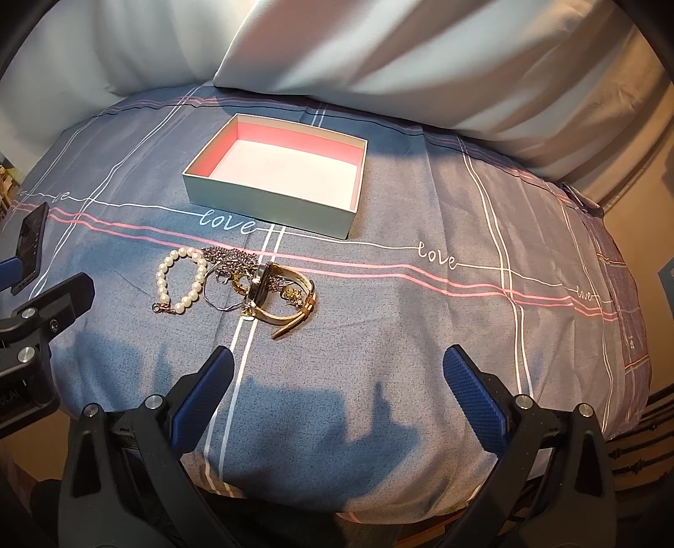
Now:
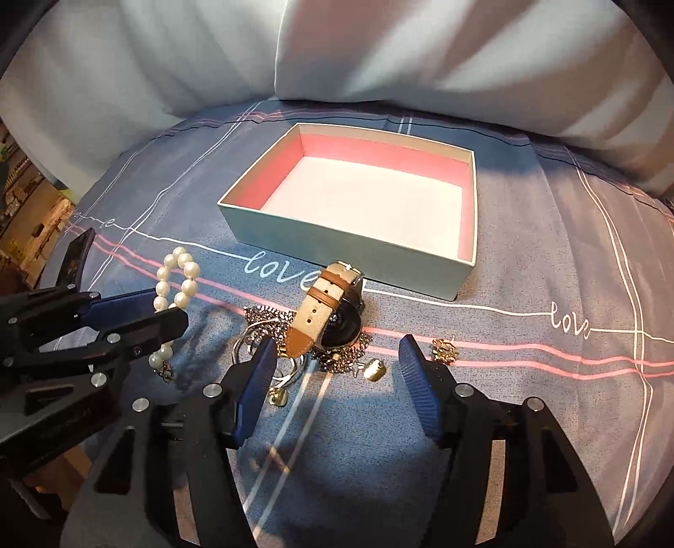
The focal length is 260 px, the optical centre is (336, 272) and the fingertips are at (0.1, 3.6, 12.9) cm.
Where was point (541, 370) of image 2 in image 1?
[412, 281]
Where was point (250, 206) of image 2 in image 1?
[205, 175]
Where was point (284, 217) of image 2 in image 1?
[233, 183]
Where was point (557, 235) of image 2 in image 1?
[430, 201]
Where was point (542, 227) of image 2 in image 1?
[419, 195]
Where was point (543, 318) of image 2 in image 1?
[412, 250]
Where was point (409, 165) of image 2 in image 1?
[318, 148]
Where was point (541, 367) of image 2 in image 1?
[411, 279]
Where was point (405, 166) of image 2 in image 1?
[314, 149]
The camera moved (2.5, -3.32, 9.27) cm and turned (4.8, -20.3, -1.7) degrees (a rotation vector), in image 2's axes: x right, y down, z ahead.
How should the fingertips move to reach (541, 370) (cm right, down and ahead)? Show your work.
Same point in image 1: (412, 281)
Lens distortion: too large to triangulate
Depth by eye ≈ 13.0 cm
Right of the camera ≈ 14.4 cm
Down from the camera ≈ 6.9 cm
From the fingertips = (right, down, depth) − fingertips = (14.4, 6.9, 13.0) − (0.1, 3.6, 12.9) = (14.3, 3.3, 0.1) cm
Between the fingers? no
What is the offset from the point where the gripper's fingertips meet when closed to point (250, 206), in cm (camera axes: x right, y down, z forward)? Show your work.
Same point in image 1: (205, 175)
Lens distortion: too large to triangulate
Depth by eye ≈ 23.6 cm
Right of the camera ≈ -8.3 cm
Down from the camera ≈ -6.4 cm
From the fingertips = (right, down, depth) − fingertips = (-8.3, -6.4, 23.6) − (0.1, 3.6, 12.9) = (-8.4, -10.0, 10.7) cm
Between the fingers? no
